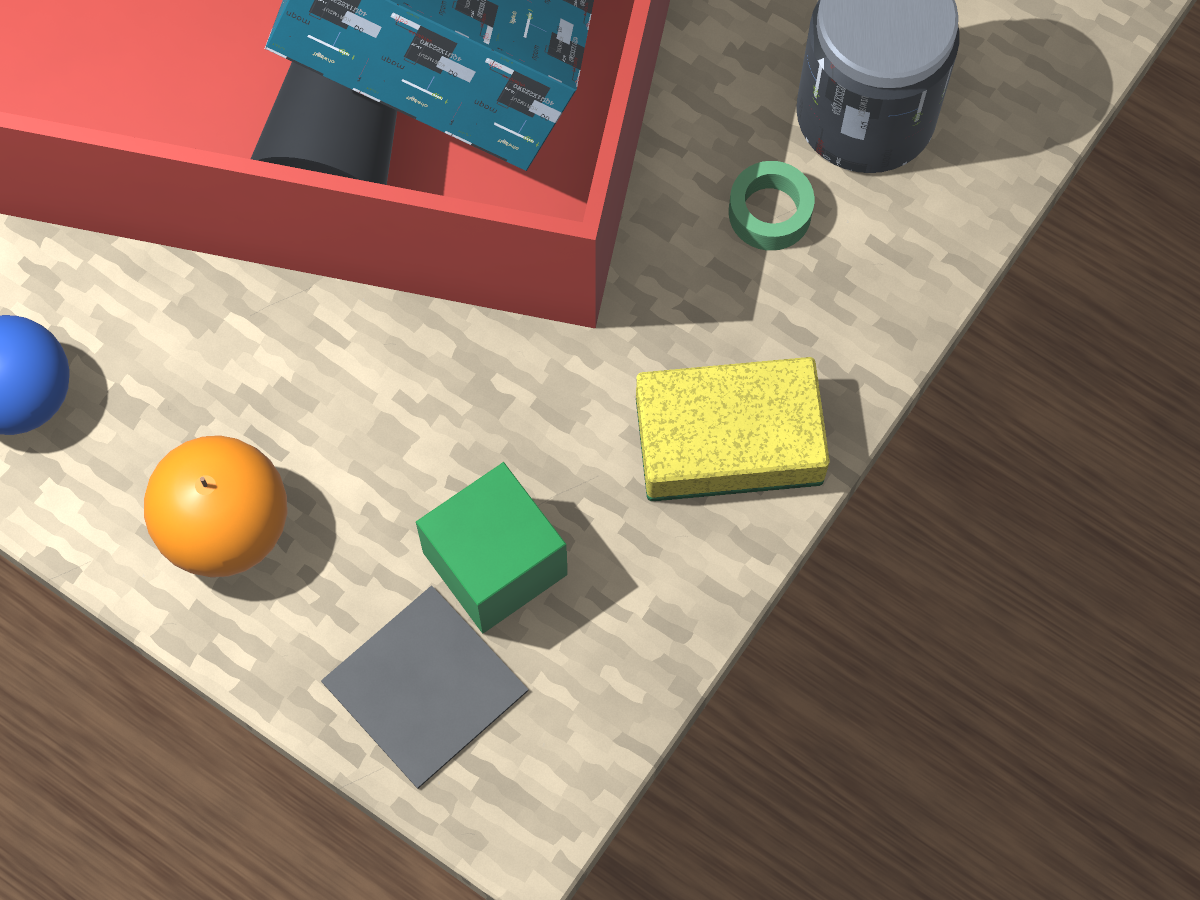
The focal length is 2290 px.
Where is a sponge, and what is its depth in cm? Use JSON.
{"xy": [731, 429], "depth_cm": 126.3}
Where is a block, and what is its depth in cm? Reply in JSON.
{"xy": [493, 547], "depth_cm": 121.7}
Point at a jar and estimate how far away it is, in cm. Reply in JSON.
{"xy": [875, 79], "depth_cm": 125.3}
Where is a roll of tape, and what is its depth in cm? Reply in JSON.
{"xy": [773, 180], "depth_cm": 134.3}
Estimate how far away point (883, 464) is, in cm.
217.1
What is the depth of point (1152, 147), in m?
2.286
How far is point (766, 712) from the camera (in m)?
2.089
